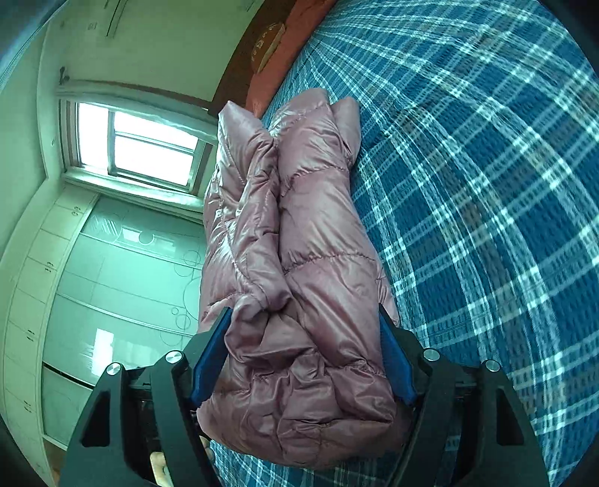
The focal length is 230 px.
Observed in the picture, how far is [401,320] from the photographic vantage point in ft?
0.402

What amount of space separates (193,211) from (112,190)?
1092mm

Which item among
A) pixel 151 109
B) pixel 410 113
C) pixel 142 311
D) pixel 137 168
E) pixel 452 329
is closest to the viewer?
pixel 452 329

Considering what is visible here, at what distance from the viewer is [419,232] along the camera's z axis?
12.5 cm

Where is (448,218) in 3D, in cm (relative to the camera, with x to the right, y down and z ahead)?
(8.0, -1.8, 10.7)

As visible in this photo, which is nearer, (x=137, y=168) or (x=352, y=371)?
(x=352, y=371)

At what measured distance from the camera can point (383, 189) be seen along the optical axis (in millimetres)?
162

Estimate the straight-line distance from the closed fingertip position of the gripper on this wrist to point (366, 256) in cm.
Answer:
5.0

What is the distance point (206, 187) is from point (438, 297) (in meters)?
2.550

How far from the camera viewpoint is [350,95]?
0.783 ft

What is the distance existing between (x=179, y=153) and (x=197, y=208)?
648mm

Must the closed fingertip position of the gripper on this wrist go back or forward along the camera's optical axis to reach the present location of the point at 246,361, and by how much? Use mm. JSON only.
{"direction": "back", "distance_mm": 23}

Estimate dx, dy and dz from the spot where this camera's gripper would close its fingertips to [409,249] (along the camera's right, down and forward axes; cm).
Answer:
(6.4, -3.7, 0.1)

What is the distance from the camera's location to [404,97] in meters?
0.151

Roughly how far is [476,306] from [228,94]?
1.986 m

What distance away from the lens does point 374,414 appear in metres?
0.082

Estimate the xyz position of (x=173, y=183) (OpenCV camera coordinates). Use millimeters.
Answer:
(-1513, -783, 2289)

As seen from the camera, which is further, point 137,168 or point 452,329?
point 137,168

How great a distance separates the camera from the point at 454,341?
88 millimetres

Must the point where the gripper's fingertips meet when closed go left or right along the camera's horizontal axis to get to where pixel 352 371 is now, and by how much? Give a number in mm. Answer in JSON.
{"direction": "right", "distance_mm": 23}

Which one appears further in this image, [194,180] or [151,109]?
[194,180]

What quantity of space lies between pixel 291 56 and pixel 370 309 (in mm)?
1322

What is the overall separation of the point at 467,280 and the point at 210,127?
1.948 meters

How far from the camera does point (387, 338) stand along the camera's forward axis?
9.7cm

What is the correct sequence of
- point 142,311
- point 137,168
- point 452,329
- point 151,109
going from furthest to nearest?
point 137,168
point 142,311
point 151,109
point 452,329

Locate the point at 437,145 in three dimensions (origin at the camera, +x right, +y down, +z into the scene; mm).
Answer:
(87, -69, 120)

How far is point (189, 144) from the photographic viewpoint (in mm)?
1950
